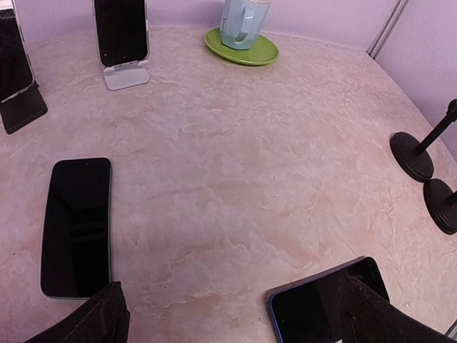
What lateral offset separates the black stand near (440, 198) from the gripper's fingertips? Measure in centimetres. Right 37.4 centimetres
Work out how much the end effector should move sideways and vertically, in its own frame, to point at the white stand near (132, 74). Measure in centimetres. Left 14.7 centimetres / up 6.8 centimetres
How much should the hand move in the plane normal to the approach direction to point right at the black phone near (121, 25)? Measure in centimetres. Left 14.6 centimetres / up 14.2 centimetres
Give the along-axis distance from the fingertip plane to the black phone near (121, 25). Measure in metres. About 0.280 metres
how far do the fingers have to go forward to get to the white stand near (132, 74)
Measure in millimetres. About 314 millimetres
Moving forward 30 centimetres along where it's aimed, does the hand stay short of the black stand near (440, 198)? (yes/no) No
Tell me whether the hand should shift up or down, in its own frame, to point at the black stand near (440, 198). Down
